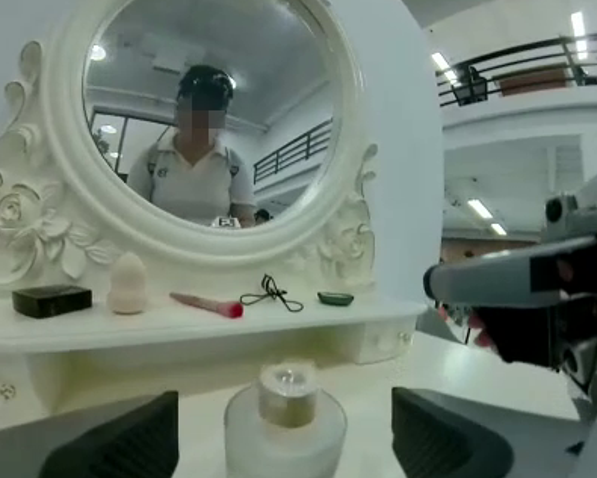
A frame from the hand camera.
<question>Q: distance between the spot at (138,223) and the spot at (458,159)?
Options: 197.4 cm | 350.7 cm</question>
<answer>350.7 cm</answer>
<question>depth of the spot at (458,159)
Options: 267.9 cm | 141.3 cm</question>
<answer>267.9 cm</answer>
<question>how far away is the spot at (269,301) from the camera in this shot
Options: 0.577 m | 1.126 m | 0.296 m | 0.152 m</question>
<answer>0.296 m</answer>
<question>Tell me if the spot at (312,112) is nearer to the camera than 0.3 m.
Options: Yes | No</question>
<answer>No</answer>
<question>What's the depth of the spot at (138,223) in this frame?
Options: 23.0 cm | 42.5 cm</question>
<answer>23.0 cm</answer>
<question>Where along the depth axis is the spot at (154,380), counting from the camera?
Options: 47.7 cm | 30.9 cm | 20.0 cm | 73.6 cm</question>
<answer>20.0 cm</answer>
